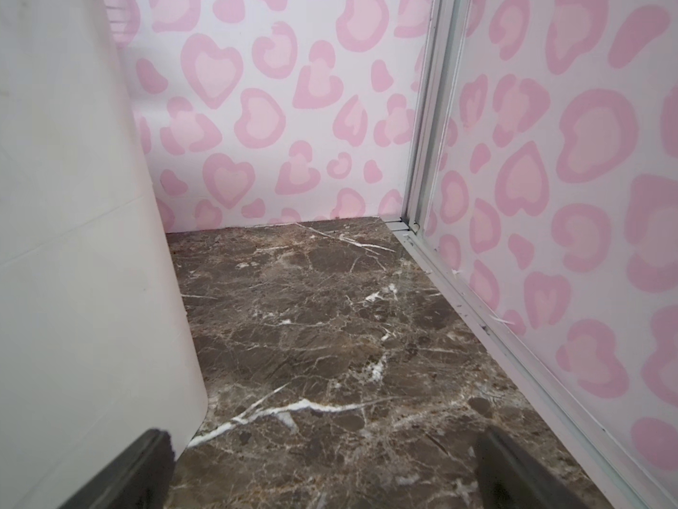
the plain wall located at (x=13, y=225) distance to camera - 0.094 m.
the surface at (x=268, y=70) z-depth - 0.419 m.
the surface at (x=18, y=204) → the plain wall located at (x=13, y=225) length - 0.006 m.
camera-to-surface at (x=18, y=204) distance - 0.095 m.
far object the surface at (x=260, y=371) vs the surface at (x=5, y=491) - The surface at (x=260, y=371).
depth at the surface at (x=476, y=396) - 0.249 m.
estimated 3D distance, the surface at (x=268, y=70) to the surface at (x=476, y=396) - 0.416 m.
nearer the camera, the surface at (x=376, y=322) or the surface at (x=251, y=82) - The surface at (x=376, y=322).
